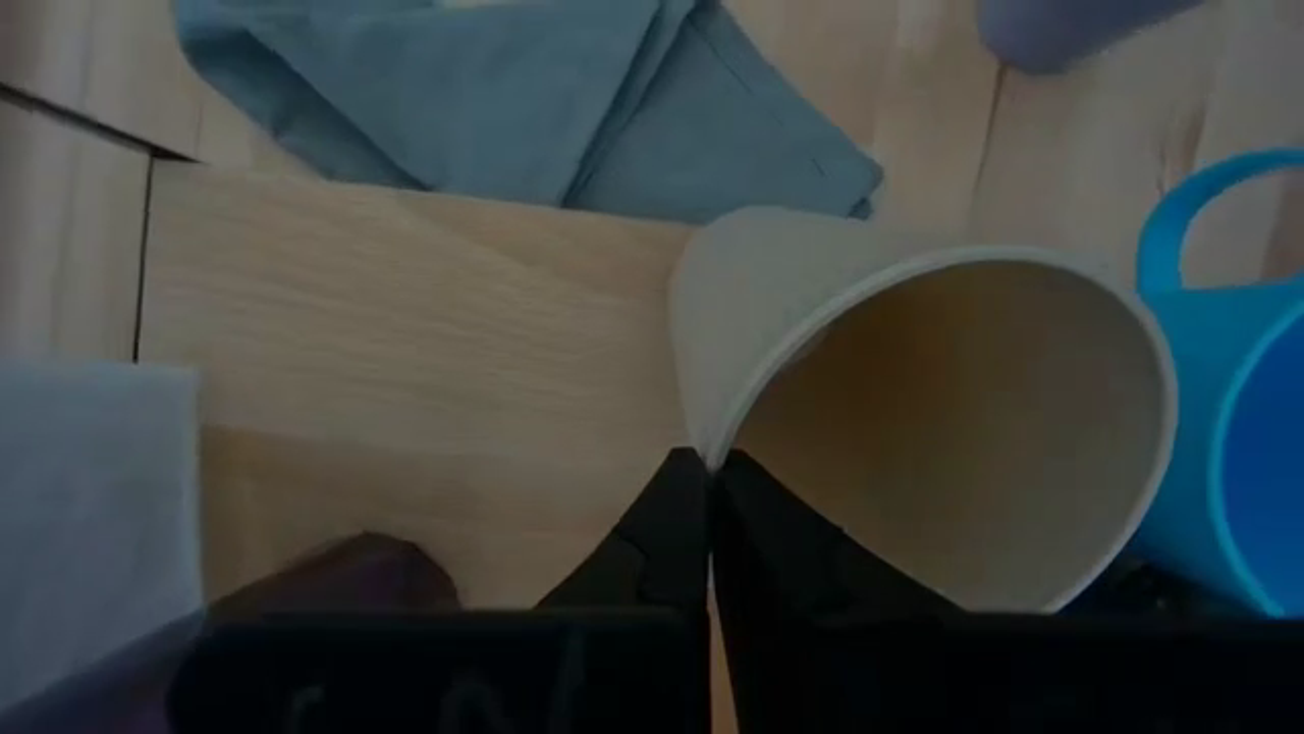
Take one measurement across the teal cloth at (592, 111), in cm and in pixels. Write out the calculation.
True span ≈ 21.4 cm
Opposite edges: (245, 111), (816, 111)
Apparent span = 816 − 245 = 571 px
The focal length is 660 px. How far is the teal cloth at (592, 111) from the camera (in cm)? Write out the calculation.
Depth = focal length × true span / apparent span = 660 × 21.4 / 571 = 24.7 cm
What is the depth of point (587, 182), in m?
0.252
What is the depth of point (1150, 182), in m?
0.279
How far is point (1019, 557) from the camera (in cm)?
12.8
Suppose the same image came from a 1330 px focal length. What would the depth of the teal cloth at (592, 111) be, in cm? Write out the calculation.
Depth = focal length × true span / apparent span = 1330 × 21.4 / 571 = 49.8 cm
